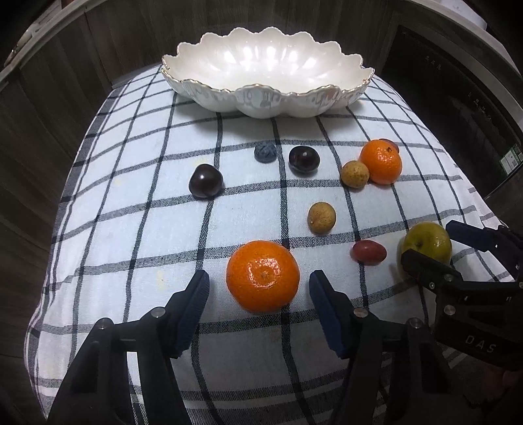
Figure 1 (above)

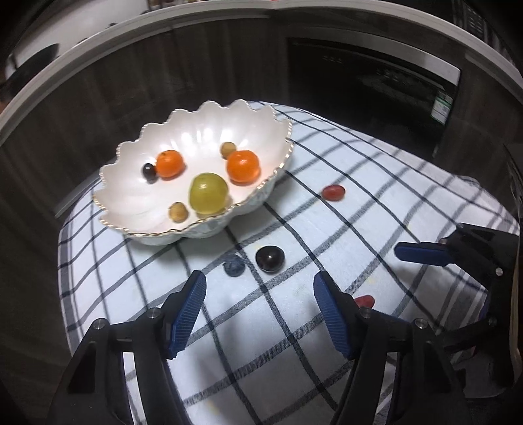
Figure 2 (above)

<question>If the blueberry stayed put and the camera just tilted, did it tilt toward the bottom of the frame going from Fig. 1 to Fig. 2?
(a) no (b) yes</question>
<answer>a</answer>
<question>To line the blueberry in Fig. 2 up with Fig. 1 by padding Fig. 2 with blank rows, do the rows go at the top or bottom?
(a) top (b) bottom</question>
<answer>b</answer>
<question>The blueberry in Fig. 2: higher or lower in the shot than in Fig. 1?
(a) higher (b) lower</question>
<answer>b</answer>
